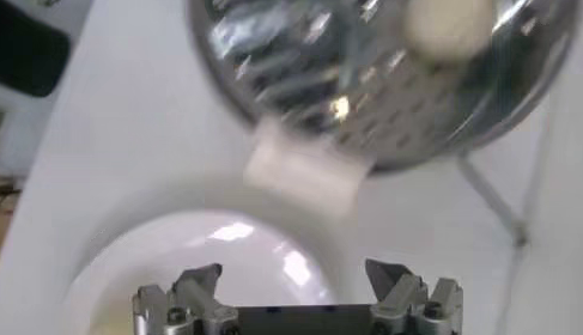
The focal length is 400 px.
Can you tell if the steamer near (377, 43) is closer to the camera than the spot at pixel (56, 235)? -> yes
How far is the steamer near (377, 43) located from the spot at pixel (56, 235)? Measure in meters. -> approximately 0.39 meters
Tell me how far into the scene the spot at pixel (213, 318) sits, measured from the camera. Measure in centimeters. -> approximately 15 centimeters
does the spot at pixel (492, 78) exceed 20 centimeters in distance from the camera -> yes
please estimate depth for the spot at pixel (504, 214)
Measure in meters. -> approximately 0.52 meters
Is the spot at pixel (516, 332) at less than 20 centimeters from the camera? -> no
